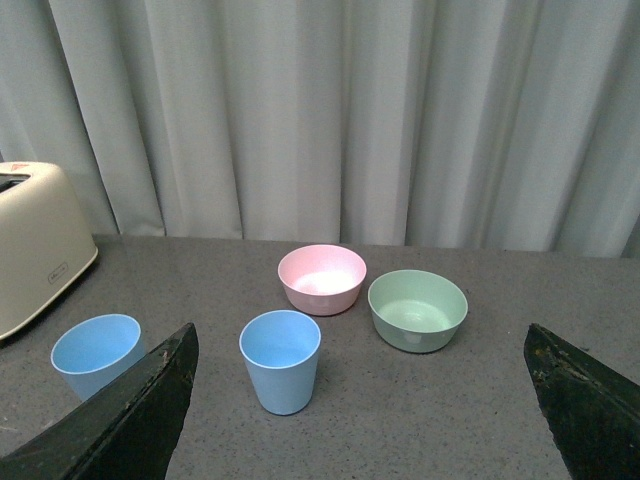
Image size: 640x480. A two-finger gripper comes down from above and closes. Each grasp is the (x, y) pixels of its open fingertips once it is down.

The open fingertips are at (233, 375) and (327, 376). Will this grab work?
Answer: Yes

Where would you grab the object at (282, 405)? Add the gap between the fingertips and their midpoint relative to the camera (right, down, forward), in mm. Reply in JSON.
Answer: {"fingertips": [[235, 362], [327, 353]], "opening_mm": 90, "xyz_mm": [-38, 111, 390]}

